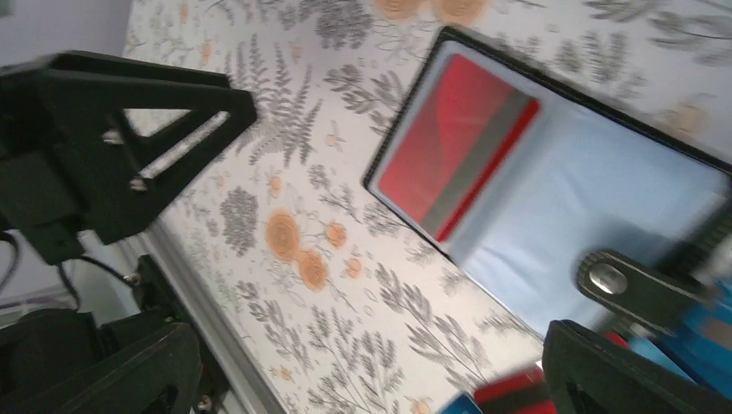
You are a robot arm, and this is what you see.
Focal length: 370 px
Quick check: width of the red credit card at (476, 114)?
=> Around 5.3 centimeters, I'd say.
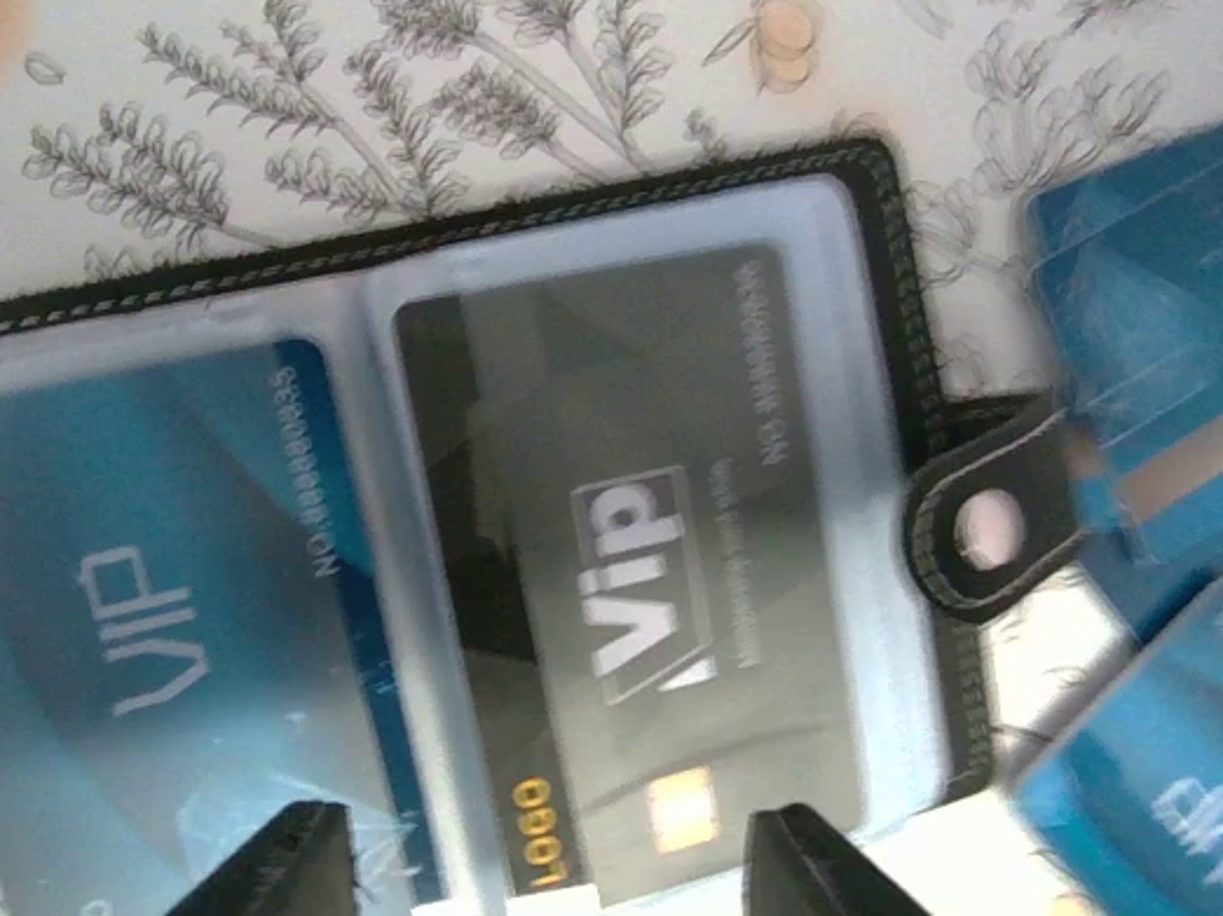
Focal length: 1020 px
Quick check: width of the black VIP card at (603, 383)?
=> Around 5.3 centimeters, I'd say.
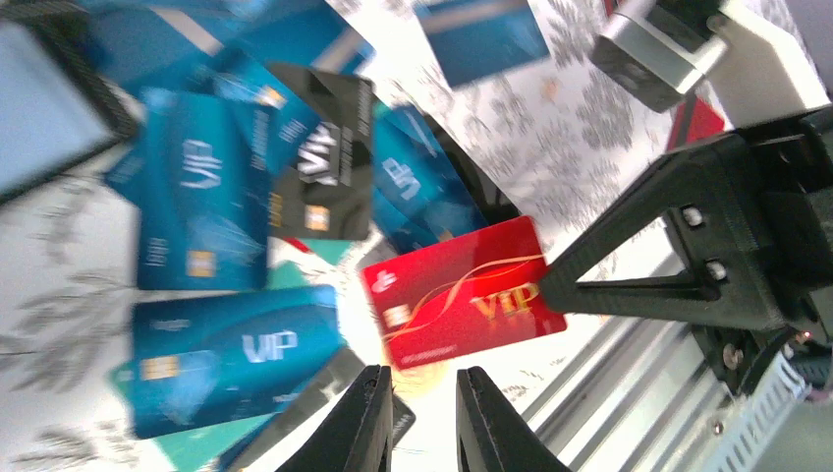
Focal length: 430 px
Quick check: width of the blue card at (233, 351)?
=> Around 5.4 centimeters, I'd say.
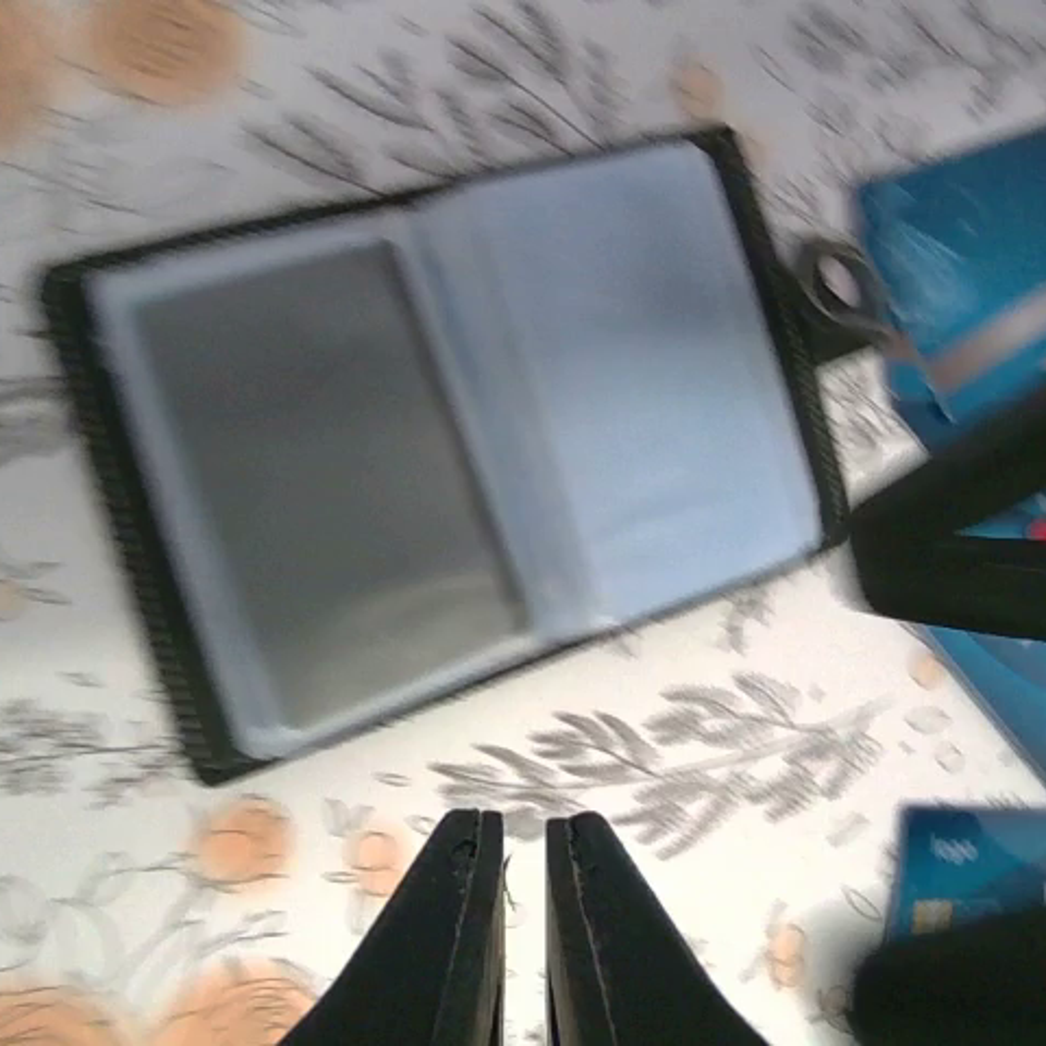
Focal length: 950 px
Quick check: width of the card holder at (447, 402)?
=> Around 10.2 centimeters, I'd say.
